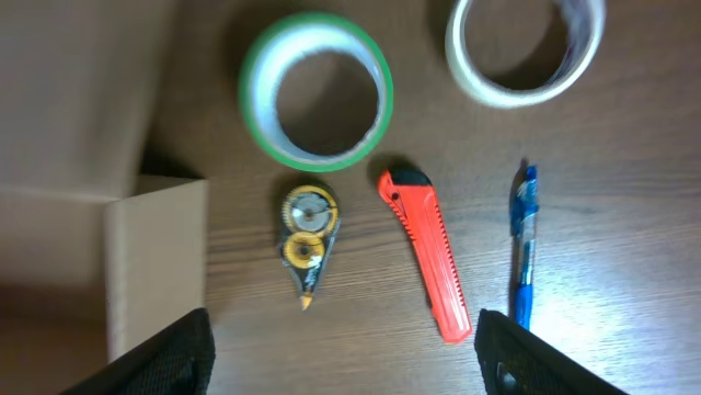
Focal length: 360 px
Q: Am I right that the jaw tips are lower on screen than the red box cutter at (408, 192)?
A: Yes.
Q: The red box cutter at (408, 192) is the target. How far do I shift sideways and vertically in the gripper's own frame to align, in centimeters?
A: Move 4.1 cm right and 3.0 cm down.
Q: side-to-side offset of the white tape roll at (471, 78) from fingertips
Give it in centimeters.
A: I'd say 7.8 cm right.
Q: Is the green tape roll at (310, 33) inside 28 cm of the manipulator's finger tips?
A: Yes
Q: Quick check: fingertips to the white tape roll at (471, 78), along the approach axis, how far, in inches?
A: 6.5 in ahead.
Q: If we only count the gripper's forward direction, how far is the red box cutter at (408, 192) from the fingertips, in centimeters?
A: That'd be 15.7 cm.
